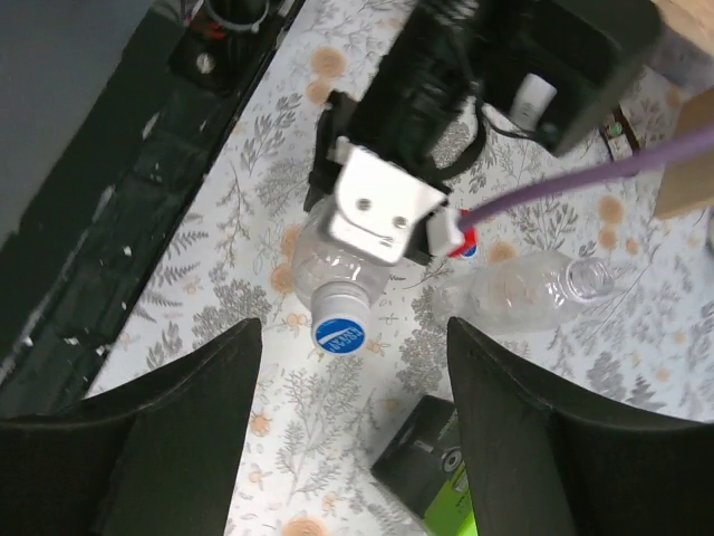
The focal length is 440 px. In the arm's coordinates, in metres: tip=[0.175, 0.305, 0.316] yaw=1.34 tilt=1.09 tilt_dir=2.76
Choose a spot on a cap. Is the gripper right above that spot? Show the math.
Cap: pixel (340, 304)
Where the gripper would land: (314, 338)
Gap right in the picture ≈ 0.012 m
Gap up in the picture ≈ 0.016 m
Picture right, in the arm's axes = (cos(yaw), sin(yaw)) = (cos(1.34), sin(1.34)) = (0.229, 0.973)
Picture up, in the arm's axes = (-sin(yaw), cos(yaw)) = (-0.973, 0.229)
Move = gap right * picture right + gap up * picture up = 0.012 * (0.229, 0.973) + 0.016 * (-0.973, 0.229) = (-0.013, 0.015) m
Goal = tip + move = (0.175, 0.305) + (-0.013, 0.015) = (0.162, 0.320) m
Distance to move = sqrt((-0.013)^2 + 0.015^2) = 0.01985 m
Lined up (within 0.02 m)? 0.01985 < 0.02, so yes
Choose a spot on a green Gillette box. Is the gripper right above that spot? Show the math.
Green Gillette box: pixel (420, 468)
Where the gripper would land: (314, 338)
Gap right in the picture ≈ 0.117 m
Gap up in the picture ≈ -0.099 m
Picture right, in the arm's axes = (cos(yaw), sin(yaw)) = (cos(1.34), sin(1.34)) = (0.229, 0.973)
Picture up, in the arm's axes = (-sin(yaw), cos(yaw)) = (-0.973, 0.229)
Move = gap right * picture right + gap up * picture up = 0.117 * (0.229, 0.973) + (-0.099) * (-0.973, 0.229) = (0.123, 0.091) m
Goal = tip + move = (0.175, 0.305) + (0.123, 0.091) = (0.298, 0.396) m
Distance to move = sqrt(0.123^2 + 0.091^2) = 0.153 m
Lined up (within 0.02 m)? 0.153 >= 0.02, so no
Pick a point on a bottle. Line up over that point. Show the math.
Bottle: pixel (537, 290)
Where the gripper would land: (314, 338)
Gap right in the picture ≈ 0.176 m
Gap up in the picture ≈ 0.040 m
Picture right, in the arm's axes = (cos(yaw), sin(yaw)) = (cos(1.34), sin(1.34)) = (0.229, 0.973)
Picture up, in the arm's axes = (-sin(yaw), cos(yaw)) = (-0.973, 0.229)
Move = gap right * picture right + gap up * picture up = 0.176 * (0.229, 0.973) + 0.040 * (-0.973, 0.229) = (0.001, 0.180) m
Goal = tip + move = (0.175, 0.305) + (0.001, 0.180) = (0.176, 0.485) m
Distance to move = sqrt(0.001^2 + 0.180^2) = 0.180 m
Lined up before moving (within 0.02 m)? 0.180 >= 0.02, so no
